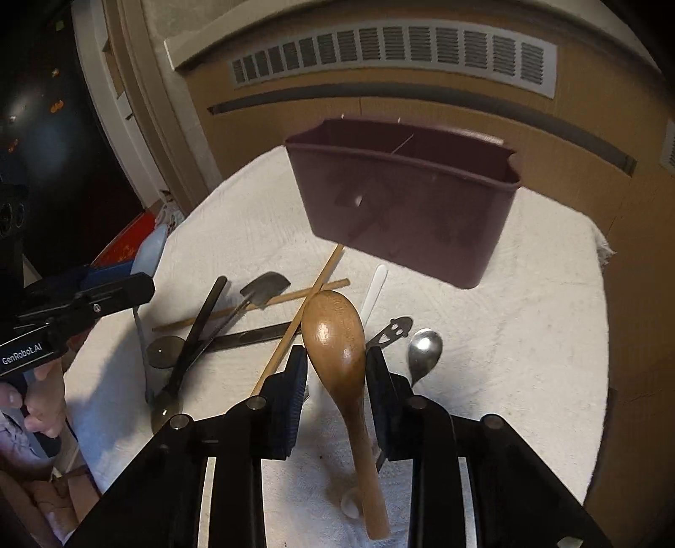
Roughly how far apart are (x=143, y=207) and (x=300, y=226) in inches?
81.84

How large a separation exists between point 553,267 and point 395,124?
0.212 m

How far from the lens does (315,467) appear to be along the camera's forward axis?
0.448ft

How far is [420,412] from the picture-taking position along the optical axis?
0.237 feet

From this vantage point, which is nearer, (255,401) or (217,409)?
(255,401)

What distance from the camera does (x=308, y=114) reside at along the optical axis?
0.406m

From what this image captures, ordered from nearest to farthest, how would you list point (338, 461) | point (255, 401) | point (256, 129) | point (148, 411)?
point (255, 401) < point (338, 461) < point (148, 411) < point (256, 129)

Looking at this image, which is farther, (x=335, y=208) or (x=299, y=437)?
(x=335, y=208)

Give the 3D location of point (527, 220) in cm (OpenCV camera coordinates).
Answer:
(23.1, -8.0, 24.4)

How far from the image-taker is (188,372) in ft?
0.624

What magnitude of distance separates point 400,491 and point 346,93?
500 millimetres

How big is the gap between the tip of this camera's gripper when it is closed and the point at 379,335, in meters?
0.068

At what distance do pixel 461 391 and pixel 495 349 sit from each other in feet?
0.146

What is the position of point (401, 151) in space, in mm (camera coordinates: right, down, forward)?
(57, -119, 201)

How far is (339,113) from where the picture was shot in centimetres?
37.5

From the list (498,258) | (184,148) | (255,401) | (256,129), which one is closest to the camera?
(255,401)

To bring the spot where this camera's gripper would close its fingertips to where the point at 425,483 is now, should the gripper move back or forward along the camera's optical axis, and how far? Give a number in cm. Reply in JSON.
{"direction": "back", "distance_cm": 8.4}

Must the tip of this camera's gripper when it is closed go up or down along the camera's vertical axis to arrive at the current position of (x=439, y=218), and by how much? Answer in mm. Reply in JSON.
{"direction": "up", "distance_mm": 85}

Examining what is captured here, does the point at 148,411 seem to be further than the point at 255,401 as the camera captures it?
Yes

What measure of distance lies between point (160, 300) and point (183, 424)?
9.58 inches

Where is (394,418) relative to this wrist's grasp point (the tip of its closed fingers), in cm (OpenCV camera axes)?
(1.7, 0.5, -5.6)

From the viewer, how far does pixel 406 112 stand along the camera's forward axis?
1.042ft

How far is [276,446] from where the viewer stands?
0.065 meters

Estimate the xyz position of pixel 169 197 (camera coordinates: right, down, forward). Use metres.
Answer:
(-1.212, -0.650, 1.532)

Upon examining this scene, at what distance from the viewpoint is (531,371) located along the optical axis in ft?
0.480

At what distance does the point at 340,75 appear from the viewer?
0.313 metres

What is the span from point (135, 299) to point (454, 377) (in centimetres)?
21.0
